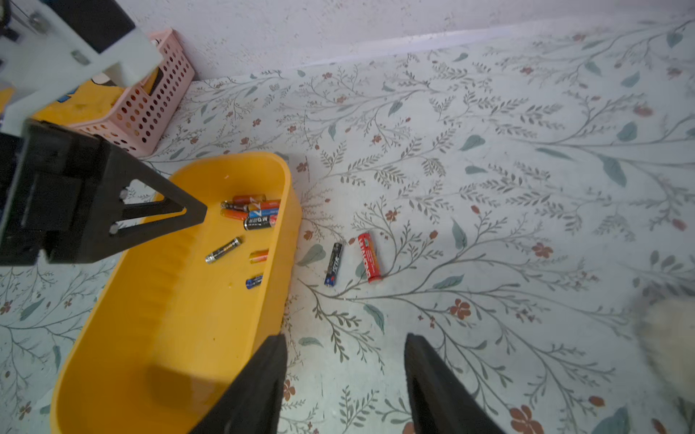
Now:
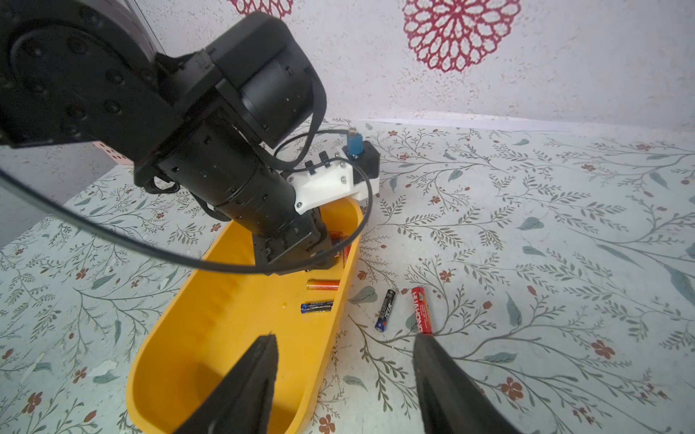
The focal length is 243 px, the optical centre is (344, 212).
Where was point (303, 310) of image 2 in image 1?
[249, 286]
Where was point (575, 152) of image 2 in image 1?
[513, 57]
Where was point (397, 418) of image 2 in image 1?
[354, 365]
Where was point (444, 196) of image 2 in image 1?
[385, 132]
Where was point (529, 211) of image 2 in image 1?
[470, 130]
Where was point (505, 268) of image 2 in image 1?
[449, 193]
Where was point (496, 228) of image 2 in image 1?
[438, 155]
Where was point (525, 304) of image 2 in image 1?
[470, 225]
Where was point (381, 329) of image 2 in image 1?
[331, 284]
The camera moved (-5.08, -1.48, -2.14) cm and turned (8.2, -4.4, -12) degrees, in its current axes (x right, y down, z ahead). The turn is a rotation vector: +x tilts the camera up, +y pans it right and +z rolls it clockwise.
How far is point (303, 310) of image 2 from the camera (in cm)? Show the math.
Match in image 1: (249, 286)
Lens distortion: small
Without the rotation = (249, 286) rotated by (-8.2, 4.4, 12) degrees = (249, 302)
Shift in x = 249 − 303 = -54 px
Pixels from centre = 249 − 344 = -95 px
Depth = (focal length × move right − pixels from centre × move ahead) ÷ shift = (243 × (-5.08) − (-95) × (-2.14)) ÷ (-54) = (-1234.44 − 203.3) ÷ (-54) = -1437.74 ÷ (-54) = 26.6 cm
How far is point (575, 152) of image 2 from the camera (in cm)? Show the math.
Match in image 1: (513, 57)
Lens distortion: small, but non-square pixels can throw off triangulation
Depth ≈ 37.2 cm
